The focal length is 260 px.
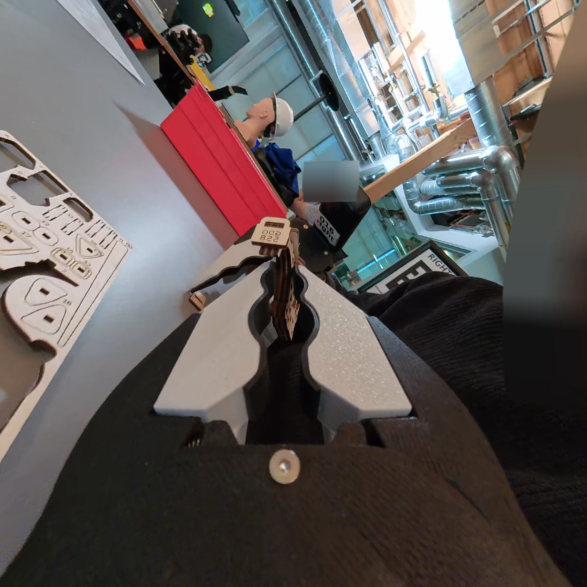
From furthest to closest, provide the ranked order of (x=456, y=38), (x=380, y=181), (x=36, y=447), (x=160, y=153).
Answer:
(x=380, y=181), (x=456, y=38), (x=160, y=153), (x=36, y=447)

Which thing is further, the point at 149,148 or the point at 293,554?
the point at 149,148

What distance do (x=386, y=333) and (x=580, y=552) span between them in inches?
7.58

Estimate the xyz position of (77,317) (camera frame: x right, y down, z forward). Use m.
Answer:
(-0.101, 0.011, 0.121)

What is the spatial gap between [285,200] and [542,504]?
184.7 centimetres

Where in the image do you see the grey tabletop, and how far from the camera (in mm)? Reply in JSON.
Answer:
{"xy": [90, 154], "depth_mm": 220}

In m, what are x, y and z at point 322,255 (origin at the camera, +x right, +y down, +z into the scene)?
(0.034, -0.044, 0.301)

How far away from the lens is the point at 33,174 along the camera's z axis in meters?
0.146

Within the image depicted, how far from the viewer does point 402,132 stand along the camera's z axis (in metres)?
4.034

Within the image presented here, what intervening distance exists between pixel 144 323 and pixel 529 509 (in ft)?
0.896

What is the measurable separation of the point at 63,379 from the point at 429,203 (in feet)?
14.334

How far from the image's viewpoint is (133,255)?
19.7 centimetres

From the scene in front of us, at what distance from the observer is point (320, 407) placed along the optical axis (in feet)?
0.240

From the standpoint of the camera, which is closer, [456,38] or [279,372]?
[279,372]

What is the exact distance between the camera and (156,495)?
4.6 centimetres

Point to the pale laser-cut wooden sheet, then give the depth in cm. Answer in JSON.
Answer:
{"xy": [43, 234], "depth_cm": 13.0}

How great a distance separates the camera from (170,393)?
67mm

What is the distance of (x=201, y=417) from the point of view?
0.207 feet

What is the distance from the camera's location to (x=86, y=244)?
0.153 metres
